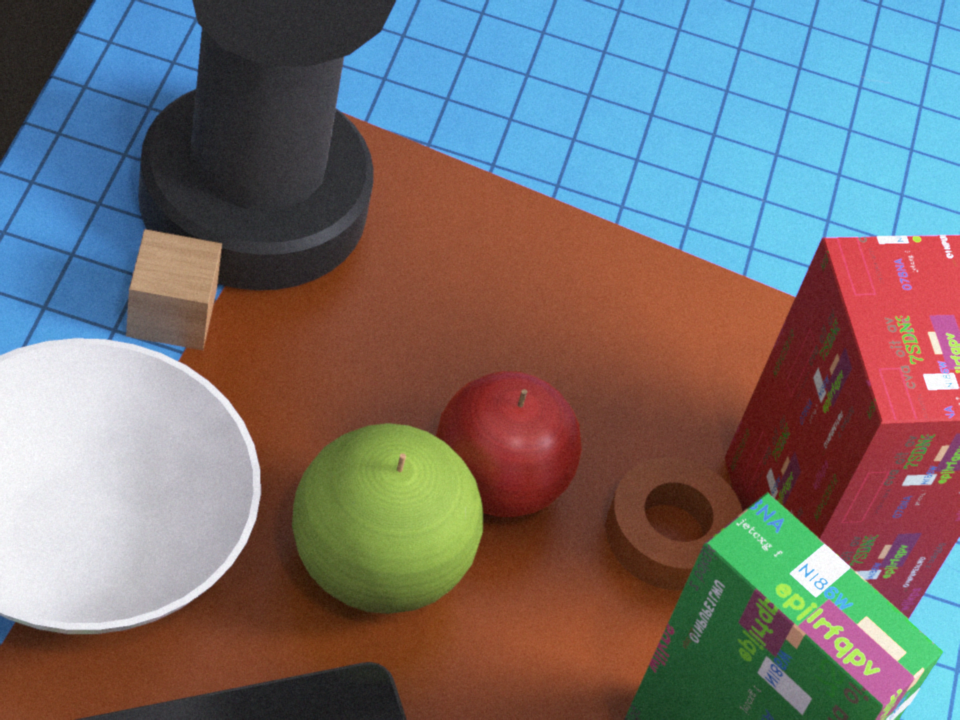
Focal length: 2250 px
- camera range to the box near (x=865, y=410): 0.896 metres
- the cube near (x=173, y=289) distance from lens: 1.025 metres
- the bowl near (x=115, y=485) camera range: 0.995 metres
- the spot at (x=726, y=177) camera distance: 1.175 metres
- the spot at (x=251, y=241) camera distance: 1.051 metres
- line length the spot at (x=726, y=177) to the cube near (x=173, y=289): 0.313 metres
